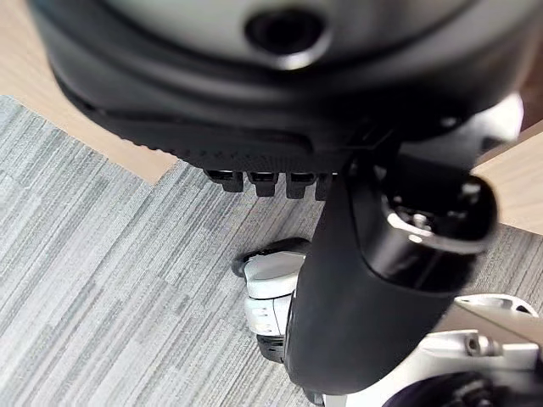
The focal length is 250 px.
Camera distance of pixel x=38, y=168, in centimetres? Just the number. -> 63.1
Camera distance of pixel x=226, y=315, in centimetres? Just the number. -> 58.4
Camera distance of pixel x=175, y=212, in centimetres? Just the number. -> 61.1
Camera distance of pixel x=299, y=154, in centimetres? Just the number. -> 5.9
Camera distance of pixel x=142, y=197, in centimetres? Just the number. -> 61.7
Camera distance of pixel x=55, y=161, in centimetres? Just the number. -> 63.2
